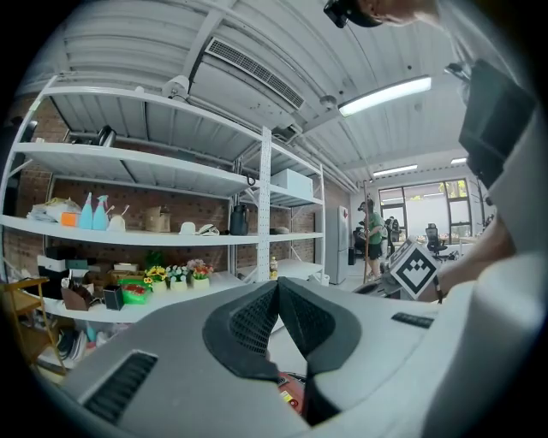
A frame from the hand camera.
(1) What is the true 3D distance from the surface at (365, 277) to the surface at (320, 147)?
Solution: 9.0 ft
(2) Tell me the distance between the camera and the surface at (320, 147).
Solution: 8.8 ft
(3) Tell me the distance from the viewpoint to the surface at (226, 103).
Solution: 3.9 ft
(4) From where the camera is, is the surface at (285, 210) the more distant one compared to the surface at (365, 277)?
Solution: yes
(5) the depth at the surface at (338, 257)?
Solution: 7.4 ft
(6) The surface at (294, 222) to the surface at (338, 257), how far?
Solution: 3.5 ft
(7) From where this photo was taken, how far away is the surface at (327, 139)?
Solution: 7.8 ft
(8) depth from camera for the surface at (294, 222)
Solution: 7.6 ft
